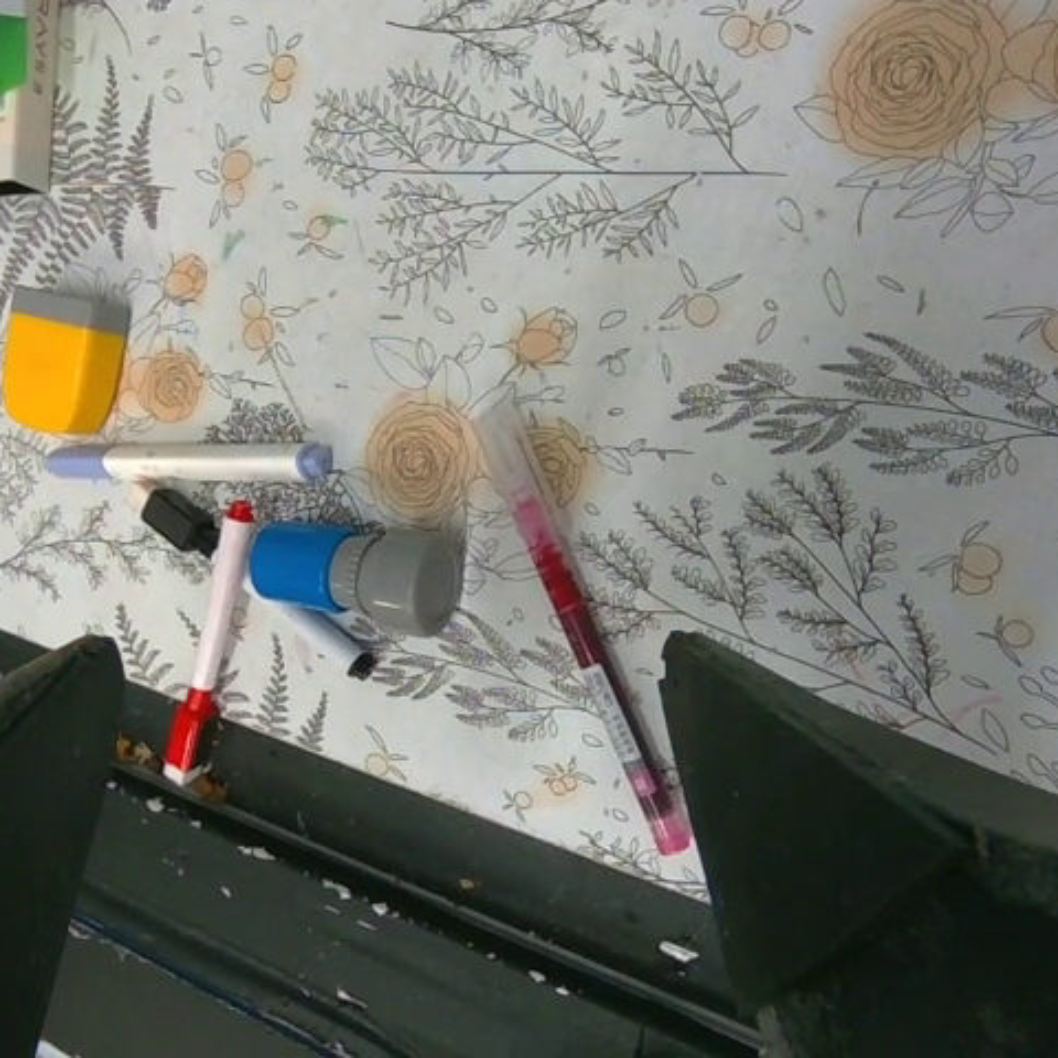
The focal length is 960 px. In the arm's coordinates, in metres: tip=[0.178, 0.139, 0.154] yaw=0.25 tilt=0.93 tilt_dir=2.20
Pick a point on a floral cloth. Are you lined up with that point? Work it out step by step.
Floral cloth: at (869, 258)
Where the gripper would land if lowered vertically: (622, 582)
Error right in the image ≈ 0.066 m
Error up in the image ≈ 0.088 m
Image right, in the arm's axes = (cos(yaw), sin(yaw)) = (cos(0.25), sin(0.25)) = (0.969, 0.247)
Image up, in the arm's axes = (-sin(yaw), cos(yaw)) = (-0.247, 0.969)
Move = error right × image right + error up × image up = 0.066 × (0.969, 0.247) + 0.088 × (-0.247, 0.969) = (0.042, 0.102) m
New position = tip + move = (0.178, 0.139) + (0.042, 0.102) = (0.220, 0.241) m
Length of the move = √(0.042² + 0.102²) = 0.110 m
Lined up (within 0.02 m)? 0.110 ≥ 0.02, so no
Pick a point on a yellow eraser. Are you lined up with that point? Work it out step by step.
Yellow eraser: at (65, 347)
Where the gripper would land if lowered vertically: (622, 582)
Error right in the image ≈ -0.200 m
Error up in the image ≈ 0.081 m
Image right, in the arm's axes = (cos(yaw), sin(yaw)) = (cos(0.25), sin(0.25)) = (0.969, 0.247)
Image up, in the arm's axes = (-sin(yaw), cos(yaw)) = (-0.247, 0.969)
Move = error right × image right + error up × image up = -0.200 × (0.969, 0.247) + 0.081 × (-0.247, 0.969) = (-0.214, 0.029) m
New position = tip + move = (0.178, 0.139) + (-0.214, 0.029) = (-0.036, 0.168) m
Length of the move = √((-0.214)² + 0.029²) = 0.216 m
Lined up (within 0.02 m)? 0.216 ≥ 0.02, so no
